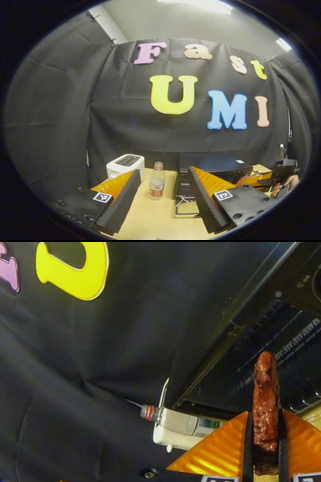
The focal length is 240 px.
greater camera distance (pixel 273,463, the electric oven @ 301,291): the electric oven @ 301,291
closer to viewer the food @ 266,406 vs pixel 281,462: pixel 281,462
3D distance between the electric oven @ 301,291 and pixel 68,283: 72 centimetres
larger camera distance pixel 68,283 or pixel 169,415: pixel 68,283
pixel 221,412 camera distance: 35 centimetres
